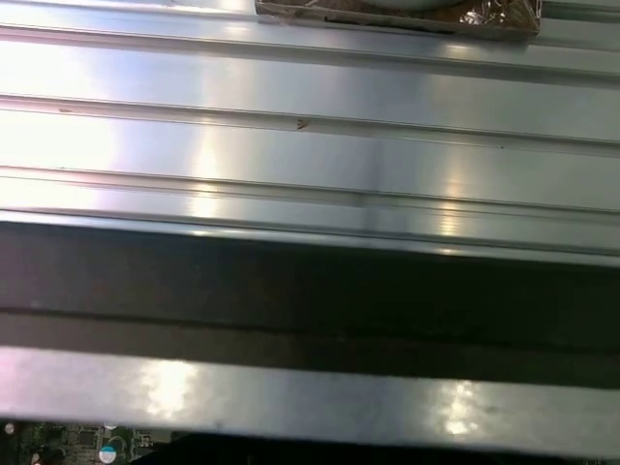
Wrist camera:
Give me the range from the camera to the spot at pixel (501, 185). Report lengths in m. 0.22
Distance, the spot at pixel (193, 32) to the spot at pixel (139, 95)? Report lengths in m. 0.05
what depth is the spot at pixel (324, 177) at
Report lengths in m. 0.22
